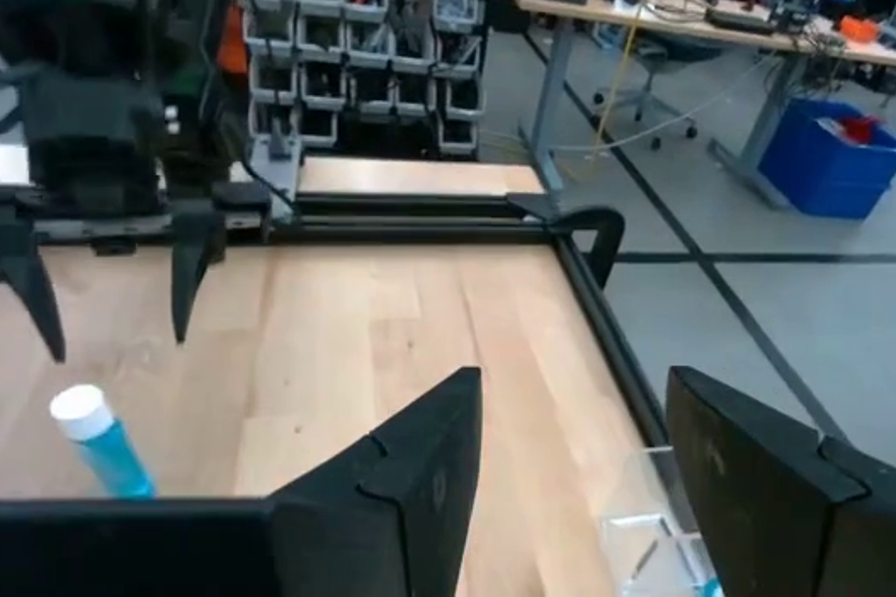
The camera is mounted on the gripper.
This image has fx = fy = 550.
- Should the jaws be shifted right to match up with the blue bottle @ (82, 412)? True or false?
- false
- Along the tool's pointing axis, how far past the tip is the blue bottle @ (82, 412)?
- 6 inches
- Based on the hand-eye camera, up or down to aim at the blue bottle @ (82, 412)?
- down
